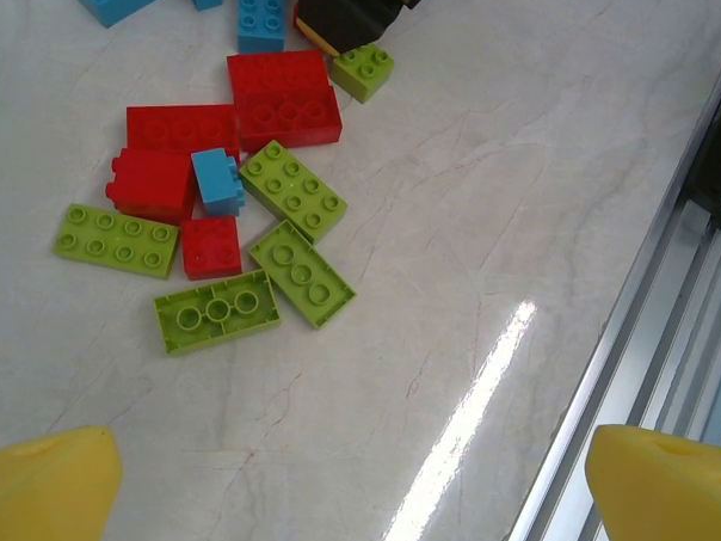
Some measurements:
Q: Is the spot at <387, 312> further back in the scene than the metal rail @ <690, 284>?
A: No.
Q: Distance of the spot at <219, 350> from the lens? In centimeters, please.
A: Roughly 27.0cm.
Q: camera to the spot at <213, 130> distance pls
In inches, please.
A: Roughly 11.1in.
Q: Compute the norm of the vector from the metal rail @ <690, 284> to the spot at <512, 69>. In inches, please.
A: Roughly 8.3in.
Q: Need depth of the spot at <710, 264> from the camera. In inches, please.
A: Roughly 14.1in.
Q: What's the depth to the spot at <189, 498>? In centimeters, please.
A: Roughly 24.6cm.
